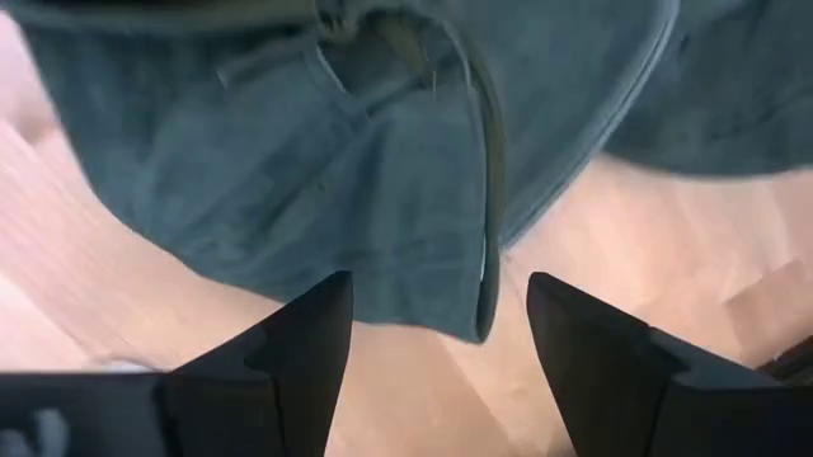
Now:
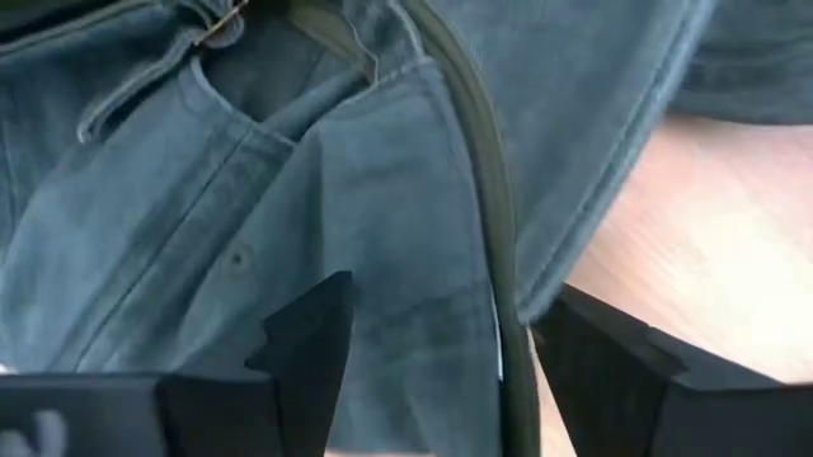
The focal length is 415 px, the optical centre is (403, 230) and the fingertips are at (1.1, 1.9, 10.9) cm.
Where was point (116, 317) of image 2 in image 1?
[237, 213]
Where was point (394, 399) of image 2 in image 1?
[406, 291]
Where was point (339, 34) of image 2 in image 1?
[412, 49]
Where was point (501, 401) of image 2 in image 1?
[480, 293]
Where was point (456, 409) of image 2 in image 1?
[452, 302]
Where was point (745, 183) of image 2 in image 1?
[621, 198]
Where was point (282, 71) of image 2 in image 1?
[367, 63]
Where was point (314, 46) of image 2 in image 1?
[389, 50]
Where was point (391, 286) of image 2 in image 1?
[416, 224]
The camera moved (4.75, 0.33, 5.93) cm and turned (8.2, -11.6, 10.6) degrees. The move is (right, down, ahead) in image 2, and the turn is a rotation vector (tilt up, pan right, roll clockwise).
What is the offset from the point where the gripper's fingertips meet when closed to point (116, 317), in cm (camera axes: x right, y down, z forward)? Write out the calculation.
Same point in image 1: (237, 213)
Lens distortion: small
Corrected for the turn = (237, 213) rotated by (-8.2, 11.6, -10.6) degrees = (332, 294)
Disparity in x = 332 - 116 = 216 px
Pixels from centre = 332 - 403 = -71 px
Depth = (focal length * move right - pixels from centre * move ahead) / disparity = (415 * 4.75 - (-71) * 5.93) / 216 = (1971.25 - (-421.03)) / 216 = 2392.28 / 216 = 11.1 cm
Right of the camera = (x - centre x) * depth / focal length = (116 - 403) * 11.1 / 415 = -7.7 cm
Down from the camera = (y - centre y) * depth / focal length = (317 - 230) * 11.1 / 415 = 2.3 cm
From the fingertips = (right, down, depth) - fingertips = (-7.7, 2.3, 11.1) - (1.1, 1.9, 10.9) = (-8.8, 0.4, 0.2) cm
Would the fingertips close on that exact spot? no
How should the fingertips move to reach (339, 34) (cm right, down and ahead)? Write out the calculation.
Same point in image 1: (412, 49)
Lens distortion: small
Corrected for the turn = (412, 49) rotated by (-8.2, 11.6, -10.6) degrees = (467, 107)
Disparity in x = 467 - 339 = 128 px
Pixels from centre = 467 - 403 = 64 px
Depth = (focal length * move right - pixels from centre * move ahead) / disparity = (415 * 4.75 - 64 * 5.93) / 128 = (1971.25 - 379.52) / 128 = 1591.73 / 128 = 12.4 cm
Right of the camera = (x - centre x) * depth / focal length = (339 - 403) * 12.4 / 415 = -1.9 cm
Down from the camera = (y - centre y) * depth / focal length = (34 - 230) * 12.4 / 415 = -5.9 cm
From the fingertips = (right, down, depth) - fingertips = (-1.9, -5.9, 12.4) - (1.1, 1.9, 10.9) = (-3.0, -7.8, 1.5) cm
Would the fingertips close on that exact spot? no
